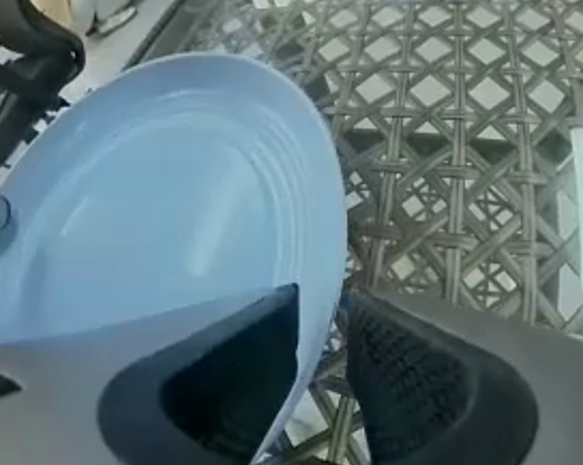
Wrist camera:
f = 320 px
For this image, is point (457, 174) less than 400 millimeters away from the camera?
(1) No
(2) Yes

(2)

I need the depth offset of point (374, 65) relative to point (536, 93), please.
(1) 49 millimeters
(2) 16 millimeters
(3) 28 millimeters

(1)

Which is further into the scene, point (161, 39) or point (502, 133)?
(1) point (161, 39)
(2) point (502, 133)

(1)

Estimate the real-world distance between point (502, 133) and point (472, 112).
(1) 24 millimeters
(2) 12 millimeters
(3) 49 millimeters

(1)

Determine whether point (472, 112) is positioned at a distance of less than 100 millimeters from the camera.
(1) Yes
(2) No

(2)

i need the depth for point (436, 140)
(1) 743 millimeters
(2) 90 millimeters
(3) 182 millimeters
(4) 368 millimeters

(3)

